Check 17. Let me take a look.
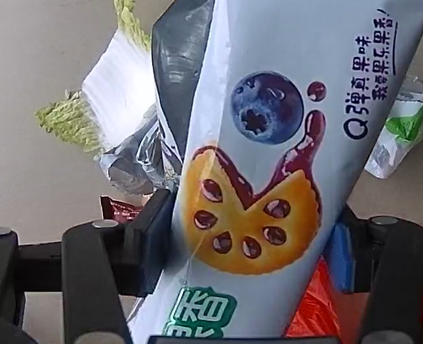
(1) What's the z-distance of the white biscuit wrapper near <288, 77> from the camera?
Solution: Roughly 10.4 centimeters.
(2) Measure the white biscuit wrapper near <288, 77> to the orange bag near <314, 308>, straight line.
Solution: Roughly 24.9 centimeters.
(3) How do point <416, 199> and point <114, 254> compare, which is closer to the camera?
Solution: Point <114, 254>.
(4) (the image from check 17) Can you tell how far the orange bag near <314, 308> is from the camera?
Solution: Roughly 31.9 centimeters.
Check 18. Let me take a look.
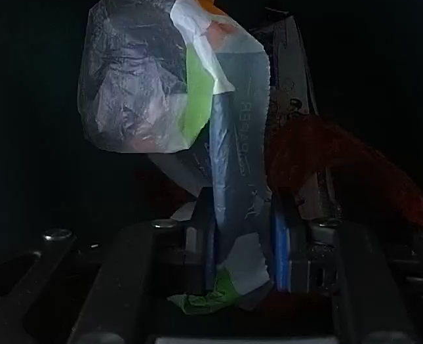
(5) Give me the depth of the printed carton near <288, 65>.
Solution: Roughly 28.1 centimeters.
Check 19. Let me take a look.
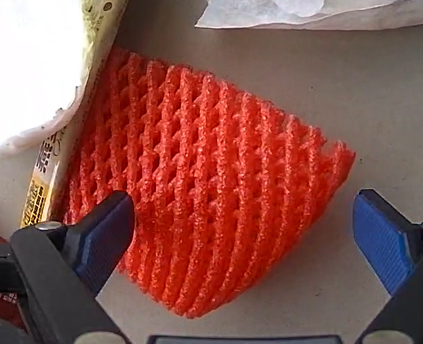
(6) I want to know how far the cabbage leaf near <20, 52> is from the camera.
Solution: Roughly 17.5 centimeters.
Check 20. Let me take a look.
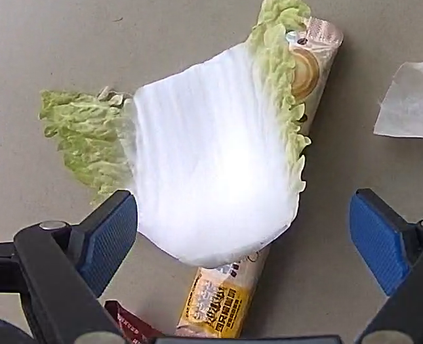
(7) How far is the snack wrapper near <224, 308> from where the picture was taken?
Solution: Roughly 19.5 centimeters.
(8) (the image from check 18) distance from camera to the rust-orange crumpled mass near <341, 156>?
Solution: Roughly 26.6 centimeters.
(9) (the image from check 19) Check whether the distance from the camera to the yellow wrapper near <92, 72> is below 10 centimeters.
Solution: No.
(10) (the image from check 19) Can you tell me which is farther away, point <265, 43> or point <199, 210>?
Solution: Point <265, 43>.
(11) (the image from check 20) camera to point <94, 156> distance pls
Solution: Roughly 20.8 centimeters.
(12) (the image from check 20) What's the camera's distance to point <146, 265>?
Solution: Roughly 21.1 centimeters.
